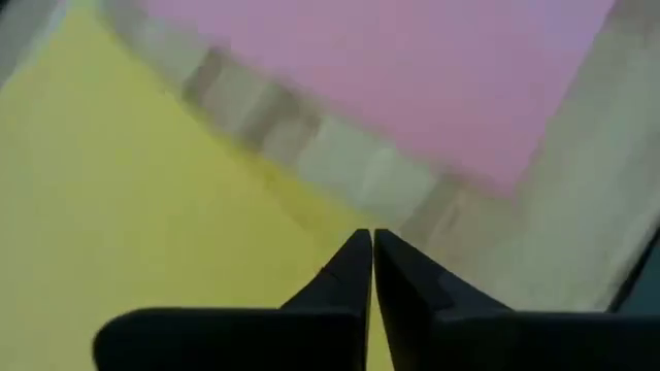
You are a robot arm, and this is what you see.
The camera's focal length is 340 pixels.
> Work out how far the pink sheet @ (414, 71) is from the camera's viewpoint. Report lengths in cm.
19.5 centimetres
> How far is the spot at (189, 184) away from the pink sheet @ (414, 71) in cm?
15.1 centimetres
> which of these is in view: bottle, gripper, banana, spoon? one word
gripper
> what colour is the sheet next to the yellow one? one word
pink
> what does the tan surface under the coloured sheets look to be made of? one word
wood
